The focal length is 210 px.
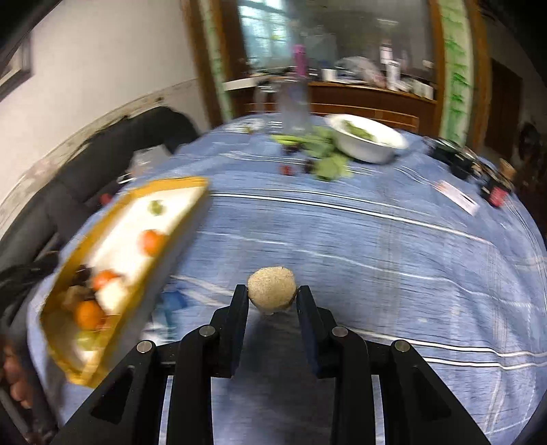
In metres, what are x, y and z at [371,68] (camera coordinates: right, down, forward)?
(0.494, -0.815, 0.687)

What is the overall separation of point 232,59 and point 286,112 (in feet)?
3.54

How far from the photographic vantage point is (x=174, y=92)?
3.936 ft

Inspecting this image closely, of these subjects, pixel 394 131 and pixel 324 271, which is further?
pixel 394 131

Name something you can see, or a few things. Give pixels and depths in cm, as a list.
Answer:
- pale fruit (271, 289): 11.3 cm
- yellow-rimmed white tray (184, 219): 23.2 cm

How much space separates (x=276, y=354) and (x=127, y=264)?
22.6 cm

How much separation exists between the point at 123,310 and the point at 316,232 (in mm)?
215

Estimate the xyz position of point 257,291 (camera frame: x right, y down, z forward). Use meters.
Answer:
(-0.007, 0.031, 0.113)

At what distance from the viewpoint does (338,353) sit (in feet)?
0.22

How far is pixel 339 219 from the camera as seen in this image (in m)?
0.24

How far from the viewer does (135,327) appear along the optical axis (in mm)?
157

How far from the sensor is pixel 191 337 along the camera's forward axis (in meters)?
0.07

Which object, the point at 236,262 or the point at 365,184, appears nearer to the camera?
the point at 236,262

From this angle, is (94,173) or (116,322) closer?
(116,322)

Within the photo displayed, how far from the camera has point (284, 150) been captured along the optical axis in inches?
15.33

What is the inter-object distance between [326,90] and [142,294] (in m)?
1.11

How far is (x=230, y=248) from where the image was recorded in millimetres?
235

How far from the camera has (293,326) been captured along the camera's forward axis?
16.4 cm
